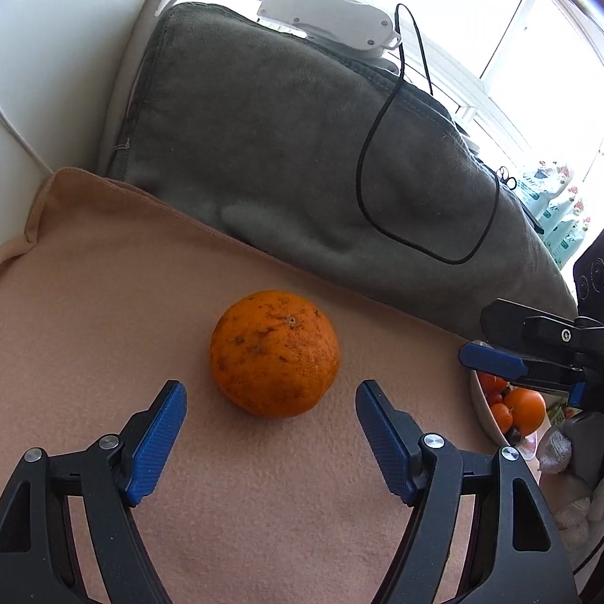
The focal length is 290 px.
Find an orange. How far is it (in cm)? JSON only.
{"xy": [272, 344], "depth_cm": 13.4}
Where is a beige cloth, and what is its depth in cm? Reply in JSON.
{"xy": [63, 338], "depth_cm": 12.8}
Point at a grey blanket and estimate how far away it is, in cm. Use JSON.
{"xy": [247, 124], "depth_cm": 18.8}
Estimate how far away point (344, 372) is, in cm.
20.8
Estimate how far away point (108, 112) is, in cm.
17.2
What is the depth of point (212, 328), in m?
0.182
